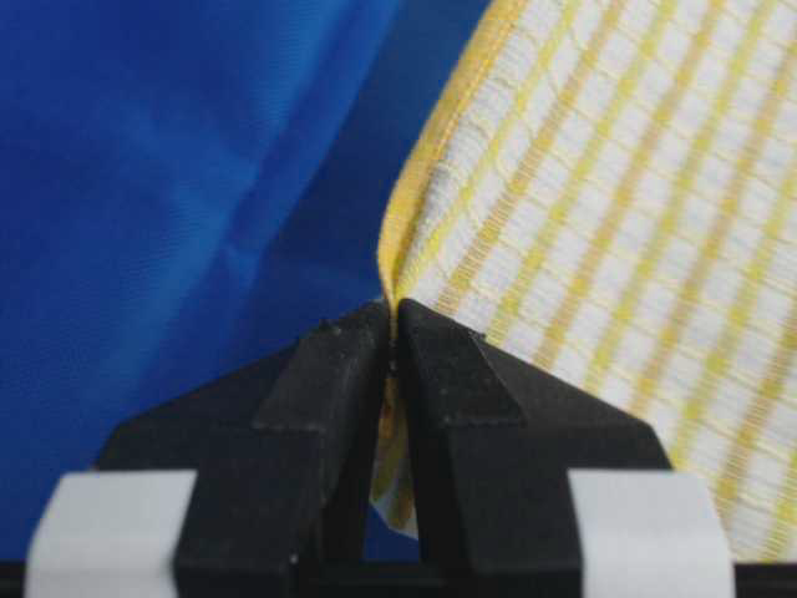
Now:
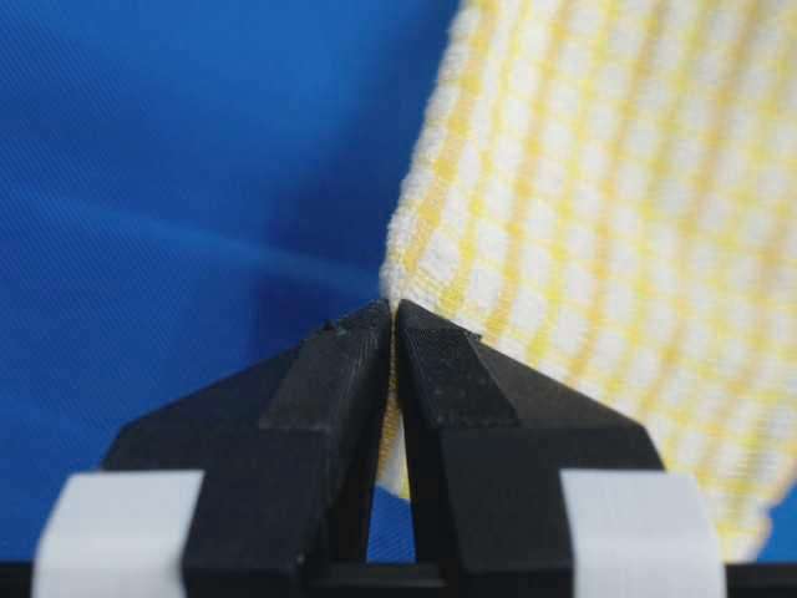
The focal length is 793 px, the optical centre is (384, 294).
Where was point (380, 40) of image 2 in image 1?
out of view
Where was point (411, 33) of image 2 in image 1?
out of view
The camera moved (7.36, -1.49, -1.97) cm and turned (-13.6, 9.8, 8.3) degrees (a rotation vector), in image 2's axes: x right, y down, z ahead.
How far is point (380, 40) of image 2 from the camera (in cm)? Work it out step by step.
In image 1: out of view, so can't triangulate
Depth ≈ 22.9 cm
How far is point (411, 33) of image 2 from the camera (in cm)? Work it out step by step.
In image 1: out of view, so can't triangulate
Depth ≈ 23.0 cm
